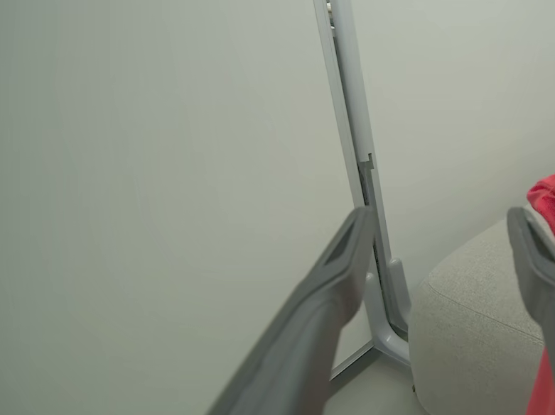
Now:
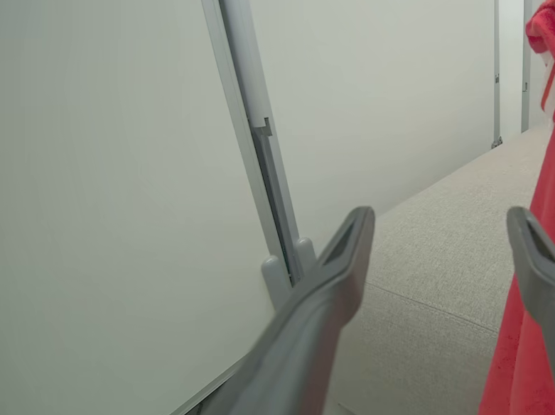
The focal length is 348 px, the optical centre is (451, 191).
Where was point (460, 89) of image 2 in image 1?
[538, 117]
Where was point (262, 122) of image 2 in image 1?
[366, 157]
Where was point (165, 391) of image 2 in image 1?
hidden
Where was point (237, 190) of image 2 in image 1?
[345, 215]
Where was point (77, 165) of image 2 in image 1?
[233, 196]
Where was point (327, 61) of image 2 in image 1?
[420, 102]
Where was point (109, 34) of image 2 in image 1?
[260, 92]
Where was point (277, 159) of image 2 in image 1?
[377, 188]
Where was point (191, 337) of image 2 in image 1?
hidden
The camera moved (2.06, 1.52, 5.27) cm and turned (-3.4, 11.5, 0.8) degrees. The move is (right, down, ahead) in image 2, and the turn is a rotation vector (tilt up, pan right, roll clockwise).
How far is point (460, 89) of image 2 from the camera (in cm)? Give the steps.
Match in image 1: (538, 117)
Lens distortion: small
With the camera's turn undone = (538, 117) rotated by (3.4, -11.5, -0.8) degrees = (466, 97)
Parallax in y = 97 - 89 = 8 px, too small to triangulate
Depth: about 120.3 cm
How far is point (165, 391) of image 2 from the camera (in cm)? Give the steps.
Match in image 1: hidden, so can't triangulate
Depth: about 53.3 cm
